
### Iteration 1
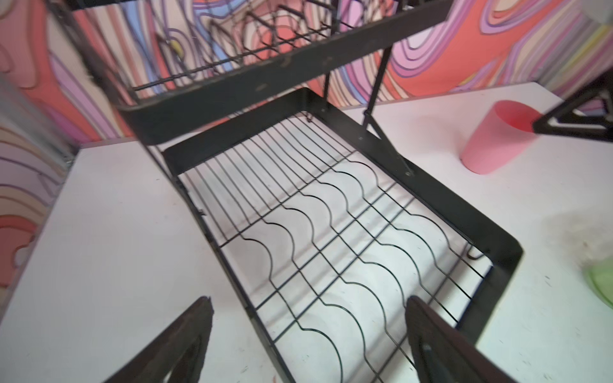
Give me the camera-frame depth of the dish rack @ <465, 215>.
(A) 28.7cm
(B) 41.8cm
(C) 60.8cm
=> A
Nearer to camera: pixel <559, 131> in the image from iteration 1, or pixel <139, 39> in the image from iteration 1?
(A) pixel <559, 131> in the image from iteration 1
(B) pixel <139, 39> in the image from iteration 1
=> A

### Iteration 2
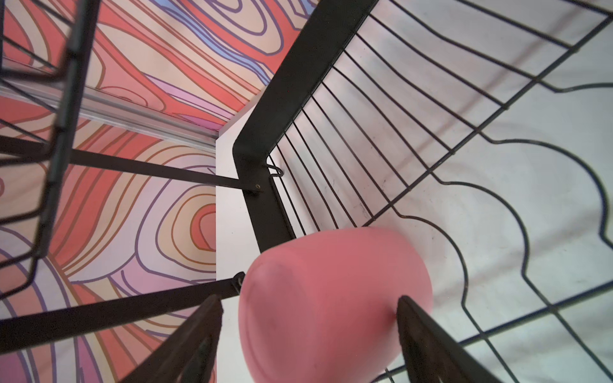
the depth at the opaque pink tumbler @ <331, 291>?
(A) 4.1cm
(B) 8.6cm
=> B
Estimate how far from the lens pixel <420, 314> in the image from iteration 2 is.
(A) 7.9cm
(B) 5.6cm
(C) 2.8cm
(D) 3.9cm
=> A

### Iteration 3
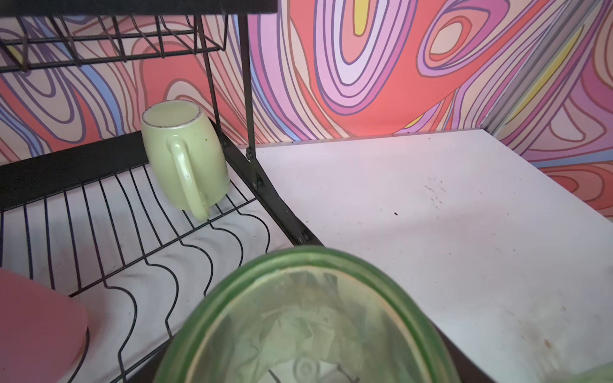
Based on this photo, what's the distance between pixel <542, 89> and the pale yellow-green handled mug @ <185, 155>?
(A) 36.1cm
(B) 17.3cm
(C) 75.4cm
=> C

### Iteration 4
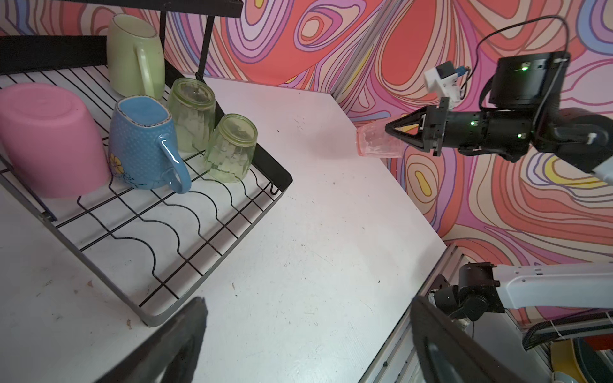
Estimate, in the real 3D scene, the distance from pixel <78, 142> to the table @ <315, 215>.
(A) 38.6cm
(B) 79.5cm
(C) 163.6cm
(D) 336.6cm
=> A
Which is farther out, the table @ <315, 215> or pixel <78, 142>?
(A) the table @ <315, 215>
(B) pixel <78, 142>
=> A

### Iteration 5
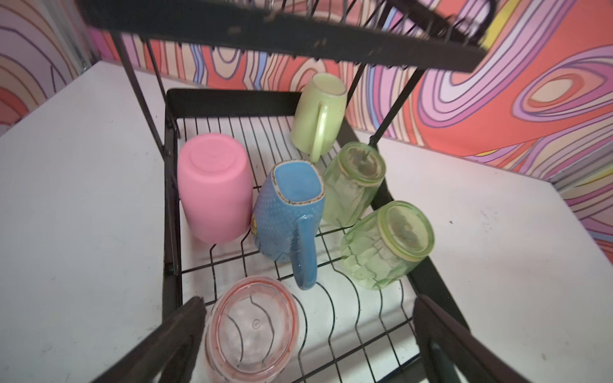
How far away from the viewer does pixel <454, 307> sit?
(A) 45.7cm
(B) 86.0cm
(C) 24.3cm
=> C
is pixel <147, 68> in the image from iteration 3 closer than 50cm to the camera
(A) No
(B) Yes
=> B
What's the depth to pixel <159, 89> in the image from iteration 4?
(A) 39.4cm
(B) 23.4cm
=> A
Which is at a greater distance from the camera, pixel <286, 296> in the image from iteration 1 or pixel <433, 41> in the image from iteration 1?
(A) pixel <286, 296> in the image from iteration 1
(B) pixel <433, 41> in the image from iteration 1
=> B
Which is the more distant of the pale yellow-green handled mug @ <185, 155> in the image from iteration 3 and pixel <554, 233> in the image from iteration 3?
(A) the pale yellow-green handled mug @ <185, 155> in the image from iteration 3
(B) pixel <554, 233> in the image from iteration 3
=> B
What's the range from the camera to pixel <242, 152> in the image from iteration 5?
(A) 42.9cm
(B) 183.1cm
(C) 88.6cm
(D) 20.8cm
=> D
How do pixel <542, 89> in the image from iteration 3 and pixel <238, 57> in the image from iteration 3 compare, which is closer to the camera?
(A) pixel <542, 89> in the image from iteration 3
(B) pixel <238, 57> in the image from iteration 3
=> B
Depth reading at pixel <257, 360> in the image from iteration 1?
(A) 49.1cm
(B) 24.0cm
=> B
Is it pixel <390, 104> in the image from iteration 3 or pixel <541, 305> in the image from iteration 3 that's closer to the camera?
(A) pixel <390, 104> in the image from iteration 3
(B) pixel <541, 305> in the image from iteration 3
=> B
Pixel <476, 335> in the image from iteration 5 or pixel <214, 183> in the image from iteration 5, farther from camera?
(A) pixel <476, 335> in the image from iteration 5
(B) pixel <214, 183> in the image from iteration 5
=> A
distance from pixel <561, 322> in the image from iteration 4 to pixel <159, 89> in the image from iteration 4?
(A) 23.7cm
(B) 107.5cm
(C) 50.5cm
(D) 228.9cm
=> B
